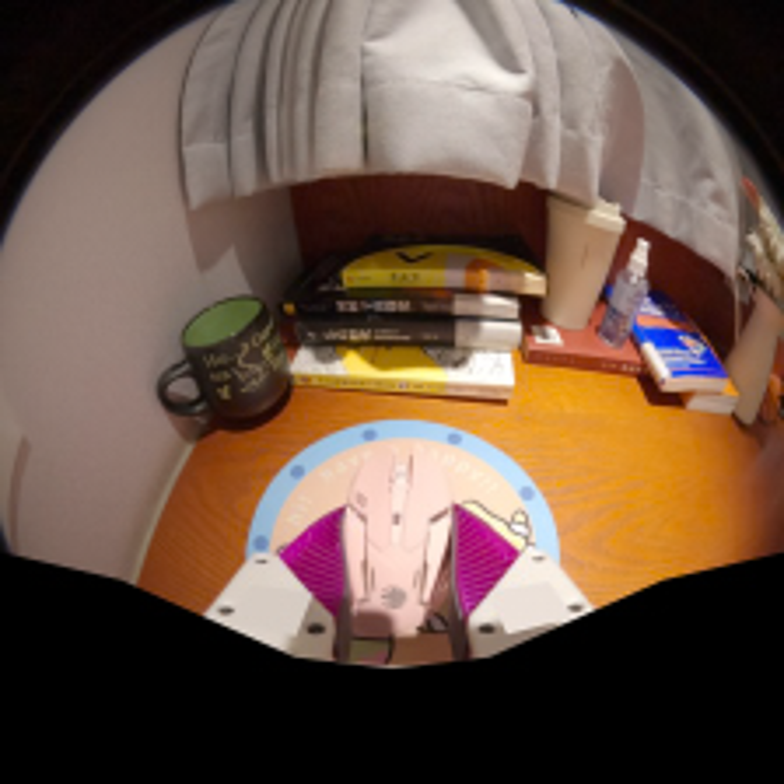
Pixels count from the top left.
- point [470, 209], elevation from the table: 12.3cm
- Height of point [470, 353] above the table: 2.8cm
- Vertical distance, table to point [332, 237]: 8.3cm
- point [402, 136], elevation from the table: 21.6cm
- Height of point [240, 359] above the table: 7.7cm
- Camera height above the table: 20.5cm
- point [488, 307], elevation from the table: 6.8cm
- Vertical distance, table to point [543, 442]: 0.0cm
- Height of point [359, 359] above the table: 2.2cm
